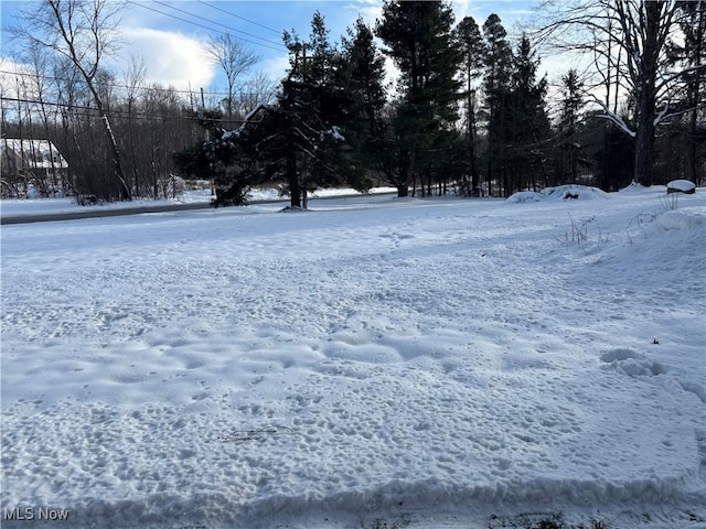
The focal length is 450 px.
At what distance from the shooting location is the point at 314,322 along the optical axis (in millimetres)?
4355

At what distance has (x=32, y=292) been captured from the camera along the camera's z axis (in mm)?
5566

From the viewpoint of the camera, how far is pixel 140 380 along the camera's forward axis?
10.7 feet

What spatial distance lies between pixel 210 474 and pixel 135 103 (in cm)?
4158

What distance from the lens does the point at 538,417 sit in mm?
2646

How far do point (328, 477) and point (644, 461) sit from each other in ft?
5.23

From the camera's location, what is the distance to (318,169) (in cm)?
1794

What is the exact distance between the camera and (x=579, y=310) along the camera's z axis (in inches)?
175

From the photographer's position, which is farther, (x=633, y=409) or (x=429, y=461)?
(x=633, y=409)

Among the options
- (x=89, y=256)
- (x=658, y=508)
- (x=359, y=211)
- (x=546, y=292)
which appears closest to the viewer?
(x=658, y=508)

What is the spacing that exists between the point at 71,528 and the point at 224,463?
27.1 inches

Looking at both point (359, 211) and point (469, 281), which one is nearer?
point (469, 281)

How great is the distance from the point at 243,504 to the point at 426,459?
3.03ft

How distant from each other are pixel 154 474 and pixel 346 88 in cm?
1790

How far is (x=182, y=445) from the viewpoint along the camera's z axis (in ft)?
8.15

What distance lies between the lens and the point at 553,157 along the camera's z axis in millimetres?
35469

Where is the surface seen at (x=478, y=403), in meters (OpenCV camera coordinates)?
(0.79, 0.88, 2.81)

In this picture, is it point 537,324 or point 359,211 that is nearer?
point 537,324

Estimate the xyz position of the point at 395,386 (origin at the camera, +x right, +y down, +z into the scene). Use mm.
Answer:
(291, 835, 3068)

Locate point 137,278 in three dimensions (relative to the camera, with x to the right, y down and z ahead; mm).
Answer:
(-2949, 189, 6125)

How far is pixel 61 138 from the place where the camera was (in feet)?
132

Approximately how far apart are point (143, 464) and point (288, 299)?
281 cm

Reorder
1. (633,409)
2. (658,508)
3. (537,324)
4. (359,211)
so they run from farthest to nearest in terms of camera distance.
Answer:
(359,211) → (537,324) → (633,409) → (658,508)
